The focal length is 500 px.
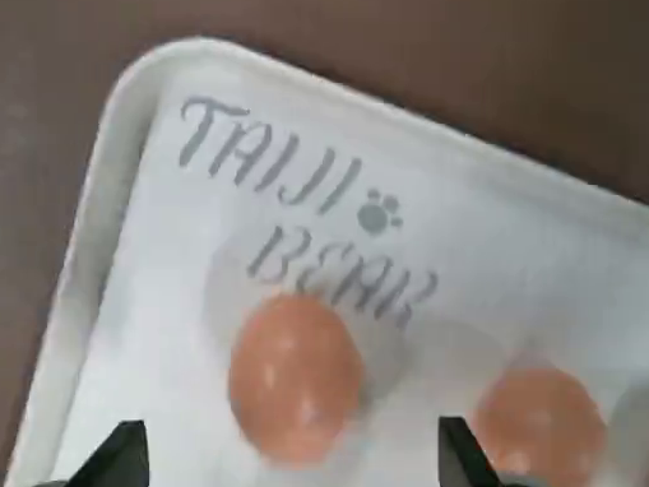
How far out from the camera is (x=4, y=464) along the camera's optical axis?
0.195 m

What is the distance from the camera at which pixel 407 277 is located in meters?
0.181

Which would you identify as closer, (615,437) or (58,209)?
(58,209)

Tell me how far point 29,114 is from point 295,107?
0.092 meters

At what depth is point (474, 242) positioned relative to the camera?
0.180 metres

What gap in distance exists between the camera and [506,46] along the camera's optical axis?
16.9 cm

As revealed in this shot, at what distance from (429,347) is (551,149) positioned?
0.278ft

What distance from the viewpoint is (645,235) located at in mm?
181

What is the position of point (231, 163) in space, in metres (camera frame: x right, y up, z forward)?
(-0.032, 0.028, 0.172)

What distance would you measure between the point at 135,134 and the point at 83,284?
5.8cm

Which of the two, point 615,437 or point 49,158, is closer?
point 49,158

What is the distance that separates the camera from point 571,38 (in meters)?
0.169

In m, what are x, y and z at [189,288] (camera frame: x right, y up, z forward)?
(-0.049, -0.017, 0.180)

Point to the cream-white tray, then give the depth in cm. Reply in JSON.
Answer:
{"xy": [157, 131], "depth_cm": 16.9}

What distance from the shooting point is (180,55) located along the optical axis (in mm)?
163

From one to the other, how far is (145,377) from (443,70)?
0.156 metres

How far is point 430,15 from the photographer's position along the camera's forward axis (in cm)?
16.7
